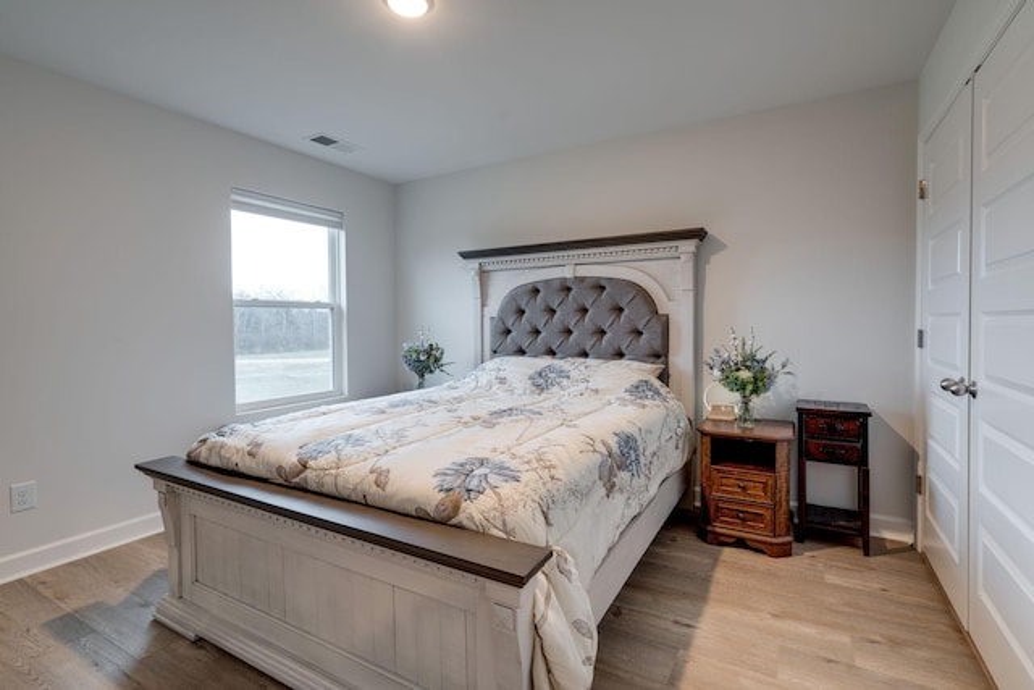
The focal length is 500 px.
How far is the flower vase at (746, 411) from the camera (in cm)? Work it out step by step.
Endpoints: (745, 395), (745, 428)
Physical size ≈ 17.8 cm
Size in pixels = 428 - 395 = 33 px
Depth = focal length × physical size / size in pixels = 500 × 17.8 / 33 = 269.7 cm
